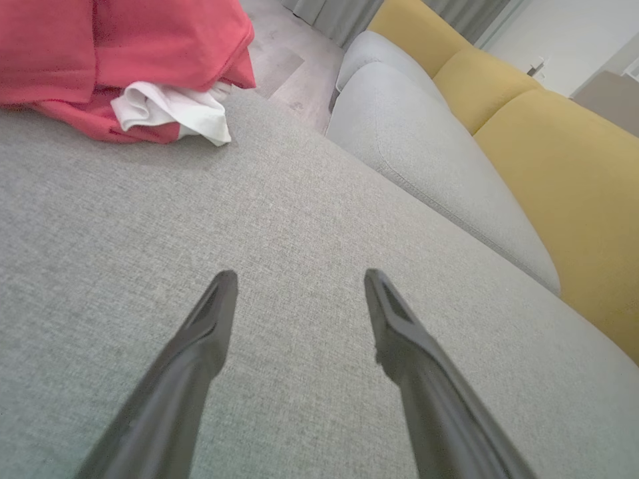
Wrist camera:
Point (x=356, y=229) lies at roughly 26.3 cm from the camera.
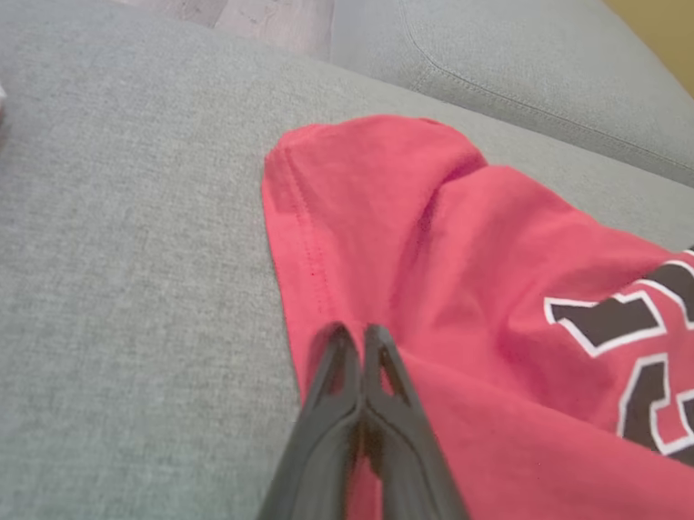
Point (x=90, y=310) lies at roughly 13.0 cm from the camera.
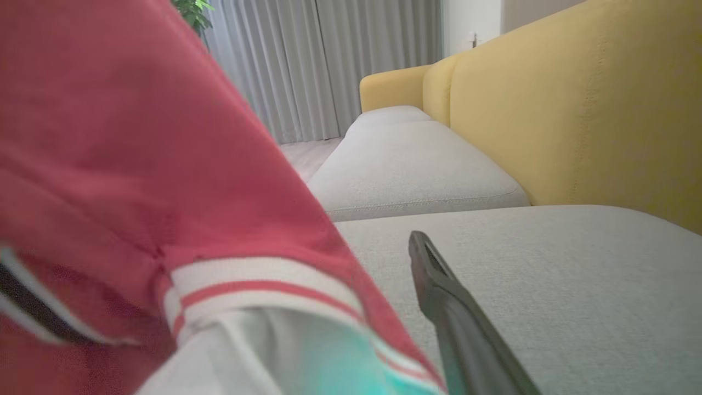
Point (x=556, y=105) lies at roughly 50.6 cm from the camera.
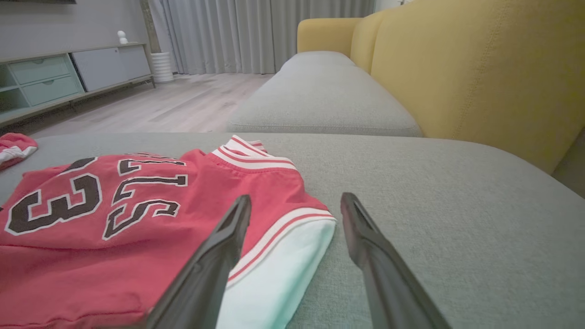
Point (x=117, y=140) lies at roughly 41.6 cm from the camera.
